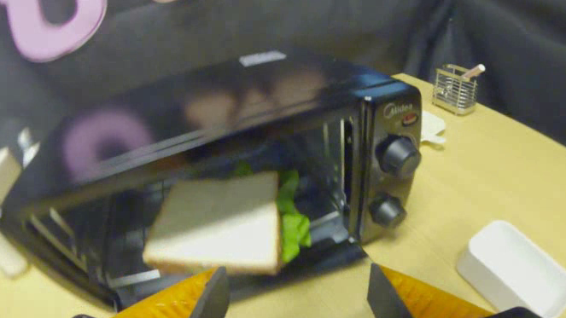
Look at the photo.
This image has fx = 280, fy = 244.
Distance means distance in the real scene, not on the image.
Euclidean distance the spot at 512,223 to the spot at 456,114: 34 centimetres.
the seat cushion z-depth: Not in the image.
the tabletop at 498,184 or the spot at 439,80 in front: The tabletop at 498,184.
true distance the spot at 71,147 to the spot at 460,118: 64 centimetres.
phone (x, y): Not visible.
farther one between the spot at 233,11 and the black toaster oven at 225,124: The spot at 233,11.
